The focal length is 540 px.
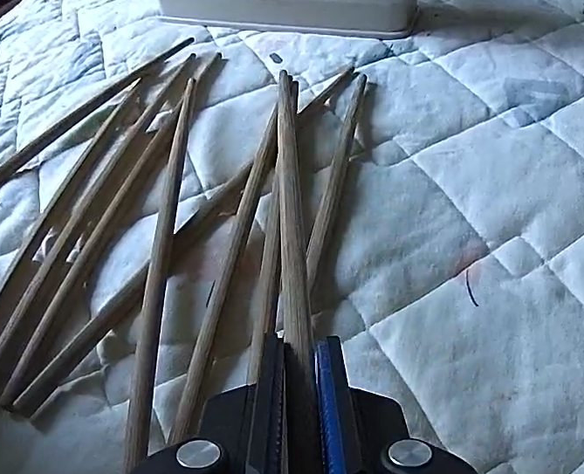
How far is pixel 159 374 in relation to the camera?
0.561 feet

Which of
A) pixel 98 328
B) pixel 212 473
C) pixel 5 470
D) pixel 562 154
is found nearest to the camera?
pixel 212 473

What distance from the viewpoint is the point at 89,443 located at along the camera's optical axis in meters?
0.15

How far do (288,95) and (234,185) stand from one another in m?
0.06

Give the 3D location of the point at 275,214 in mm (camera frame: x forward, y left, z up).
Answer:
(212, 7, 9)

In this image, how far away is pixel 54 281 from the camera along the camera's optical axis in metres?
0.20

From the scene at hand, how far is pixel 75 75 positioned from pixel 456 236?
266mm

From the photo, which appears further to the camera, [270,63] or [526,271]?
[270,63]

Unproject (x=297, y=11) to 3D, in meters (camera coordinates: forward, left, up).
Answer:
(0.324, -0.003, 0.144)

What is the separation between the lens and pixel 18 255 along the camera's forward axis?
207 millimetres

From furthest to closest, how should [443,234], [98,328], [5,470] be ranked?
[443,234] > [98,328] > [5,470]

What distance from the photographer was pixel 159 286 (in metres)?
0.19

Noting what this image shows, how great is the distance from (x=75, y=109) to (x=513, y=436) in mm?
269

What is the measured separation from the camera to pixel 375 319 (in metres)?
0.18

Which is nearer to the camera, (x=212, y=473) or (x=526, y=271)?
(x=212, y=473)

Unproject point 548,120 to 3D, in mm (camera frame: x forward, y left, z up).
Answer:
(247, -131, 59)

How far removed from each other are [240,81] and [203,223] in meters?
0.11

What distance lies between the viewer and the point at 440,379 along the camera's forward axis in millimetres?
160

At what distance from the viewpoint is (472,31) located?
31.8cm

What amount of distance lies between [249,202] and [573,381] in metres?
0.14

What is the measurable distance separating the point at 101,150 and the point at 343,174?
124mm

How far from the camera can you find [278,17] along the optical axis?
33.2 centimetres
